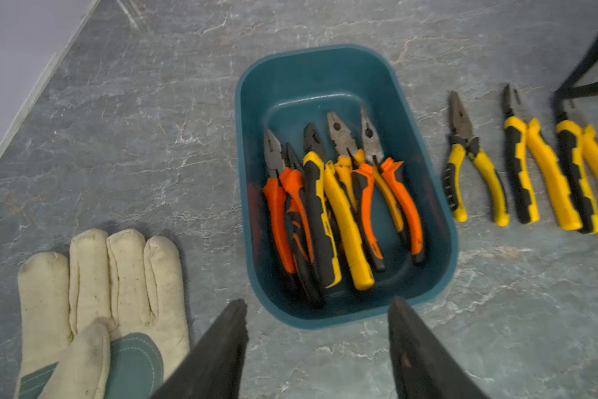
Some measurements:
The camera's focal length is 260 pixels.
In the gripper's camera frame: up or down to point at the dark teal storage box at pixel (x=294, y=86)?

up

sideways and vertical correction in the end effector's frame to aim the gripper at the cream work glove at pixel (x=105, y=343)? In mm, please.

169 mm left, 125 mm down

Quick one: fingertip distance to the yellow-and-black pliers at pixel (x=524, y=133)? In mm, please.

326 mm

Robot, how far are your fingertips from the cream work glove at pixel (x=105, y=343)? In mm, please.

220 mm

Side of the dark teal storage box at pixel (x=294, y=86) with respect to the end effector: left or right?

left

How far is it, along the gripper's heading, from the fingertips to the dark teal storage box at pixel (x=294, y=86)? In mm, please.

254 mm

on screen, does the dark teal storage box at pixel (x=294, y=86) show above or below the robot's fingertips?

above

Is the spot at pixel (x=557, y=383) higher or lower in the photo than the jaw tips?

lower

